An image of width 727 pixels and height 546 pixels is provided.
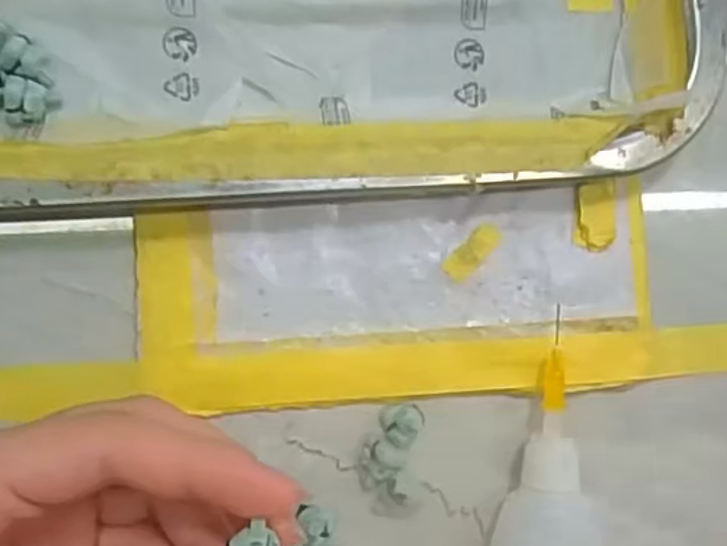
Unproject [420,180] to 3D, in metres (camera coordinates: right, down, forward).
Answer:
(0.016, -0.026, 0.225)

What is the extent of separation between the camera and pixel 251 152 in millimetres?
221

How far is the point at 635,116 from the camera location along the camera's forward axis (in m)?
0.234

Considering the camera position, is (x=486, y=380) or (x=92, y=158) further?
(x=486, y=380)

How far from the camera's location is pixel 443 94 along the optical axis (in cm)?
24.4

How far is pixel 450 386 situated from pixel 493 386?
0.53 inches

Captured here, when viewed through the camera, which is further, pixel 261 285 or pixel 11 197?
pixel 261 285

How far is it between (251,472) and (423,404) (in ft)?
0.269

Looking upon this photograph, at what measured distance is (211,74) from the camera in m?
0.233

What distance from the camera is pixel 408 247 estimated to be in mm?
242

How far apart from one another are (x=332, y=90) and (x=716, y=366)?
0.150 meters

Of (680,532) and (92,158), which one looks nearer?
(92,158)

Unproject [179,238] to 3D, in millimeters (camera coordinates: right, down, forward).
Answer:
(-53, -10, 235)

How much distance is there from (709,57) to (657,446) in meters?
0.121

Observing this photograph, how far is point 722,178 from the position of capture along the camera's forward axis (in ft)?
0.861

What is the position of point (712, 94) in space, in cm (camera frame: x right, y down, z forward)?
(10.4, -5.3, 23.6)

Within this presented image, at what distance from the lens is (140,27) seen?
230mm

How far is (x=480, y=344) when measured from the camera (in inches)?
9.66

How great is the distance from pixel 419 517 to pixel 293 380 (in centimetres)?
5.7

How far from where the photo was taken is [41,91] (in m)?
0.223

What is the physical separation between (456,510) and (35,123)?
0.167 m
